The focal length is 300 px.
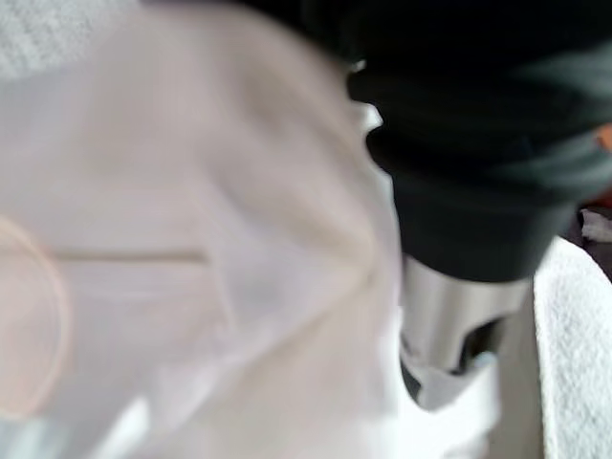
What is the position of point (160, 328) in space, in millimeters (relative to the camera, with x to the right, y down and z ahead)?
(-62, 33, 121)

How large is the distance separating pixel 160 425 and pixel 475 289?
0.122m

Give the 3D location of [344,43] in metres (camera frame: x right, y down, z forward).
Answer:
(0.007, -0.045, 0.065)

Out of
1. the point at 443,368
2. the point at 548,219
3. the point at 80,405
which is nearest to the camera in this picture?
the point at 548,219

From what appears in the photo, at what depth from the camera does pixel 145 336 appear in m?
0.121

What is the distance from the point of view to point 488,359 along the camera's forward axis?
0.080 m

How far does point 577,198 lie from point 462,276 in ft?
0.101

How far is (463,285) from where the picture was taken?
7.2cm

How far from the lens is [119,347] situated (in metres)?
0.120

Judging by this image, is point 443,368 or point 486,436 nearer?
point 443,368

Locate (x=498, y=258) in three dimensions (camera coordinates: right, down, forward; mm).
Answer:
(39, 2, 62)

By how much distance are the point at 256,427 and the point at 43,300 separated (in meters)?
0.100

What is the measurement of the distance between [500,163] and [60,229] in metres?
0.157

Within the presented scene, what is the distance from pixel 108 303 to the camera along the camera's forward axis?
0.405ft

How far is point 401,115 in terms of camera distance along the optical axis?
0.180 feet

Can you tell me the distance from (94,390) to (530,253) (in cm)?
14.8

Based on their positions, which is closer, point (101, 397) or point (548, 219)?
point (548, 219)

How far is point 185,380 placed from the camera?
118mm

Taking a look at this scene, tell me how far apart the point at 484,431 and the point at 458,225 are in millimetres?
99

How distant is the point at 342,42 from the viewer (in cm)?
6.6

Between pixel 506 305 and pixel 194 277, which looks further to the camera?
pixel 194 277

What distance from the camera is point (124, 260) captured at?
0.126 meters

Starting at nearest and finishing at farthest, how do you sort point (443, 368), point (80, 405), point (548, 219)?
point (548, 219) < point (443, 368) < point (80, 405)
